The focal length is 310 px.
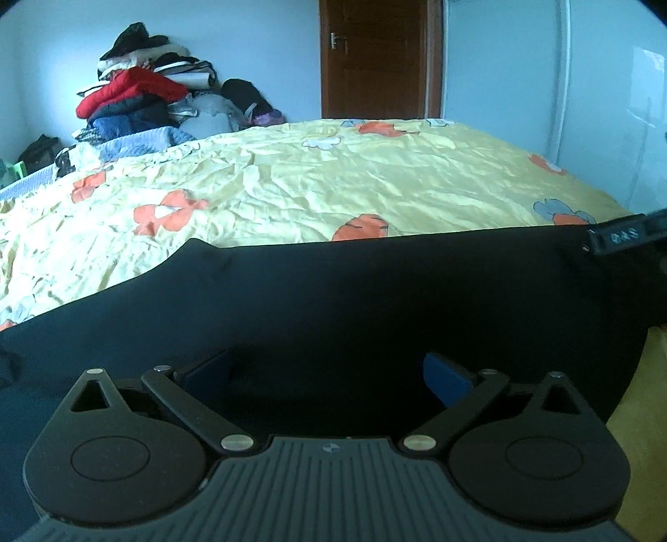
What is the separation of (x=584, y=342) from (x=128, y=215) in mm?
438

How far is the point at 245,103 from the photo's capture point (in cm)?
181.0

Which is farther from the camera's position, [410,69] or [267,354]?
[410,69]

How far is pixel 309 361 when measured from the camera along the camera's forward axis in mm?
143

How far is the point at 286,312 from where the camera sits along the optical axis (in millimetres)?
167

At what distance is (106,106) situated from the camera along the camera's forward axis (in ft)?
3.865

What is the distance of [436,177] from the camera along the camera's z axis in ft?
1.130

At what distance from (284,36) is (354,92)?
0.700 meters

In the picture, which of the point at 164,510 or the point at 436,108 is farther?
the point at 436,108

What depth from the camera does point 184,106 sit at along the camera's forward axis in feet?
5.023

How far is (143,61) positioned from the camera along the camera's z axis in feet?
4.102

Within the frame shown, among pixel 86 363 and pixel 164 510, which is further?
pixel 86 363

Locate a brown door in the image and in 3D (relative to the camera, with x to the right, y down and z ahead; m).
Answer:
(375, 58), at (0.347, -1.679, 1.904)

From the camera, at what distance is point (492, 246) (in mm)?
213

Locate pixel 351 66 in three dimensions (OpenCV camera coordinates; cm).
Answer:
(15.8, -160.2, 192.1)

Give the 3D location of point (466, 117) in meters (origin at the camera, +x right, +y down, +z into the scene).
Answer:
(0.576, -0.686, 1.093)

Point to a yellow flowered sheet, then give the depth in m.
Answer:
(334, 188), 0.323 m

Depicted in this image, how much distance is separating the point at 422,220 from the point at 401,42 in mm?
2429

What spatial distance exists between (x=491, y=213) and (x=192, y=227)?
0.939 feet
